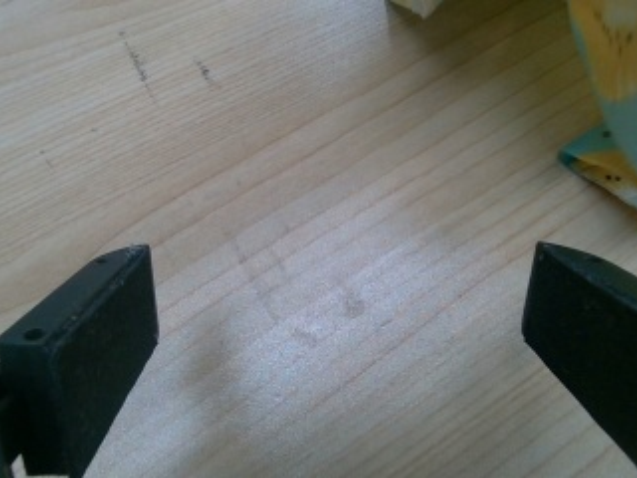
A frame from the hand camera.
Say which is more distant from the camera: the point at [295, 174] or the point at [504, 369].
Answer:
The point at [295, 174].
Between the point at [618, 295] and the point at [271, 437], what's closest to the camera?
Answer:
The point at [618, 295], I think.
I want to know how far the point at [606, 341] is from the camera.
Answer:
Roughly 0.074 m from the viewpoint.
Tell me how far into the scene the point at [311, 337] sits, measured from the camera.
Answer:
I'd say 0.118 m.
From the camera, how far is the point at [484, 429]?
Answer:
Looks like 0.108 m.
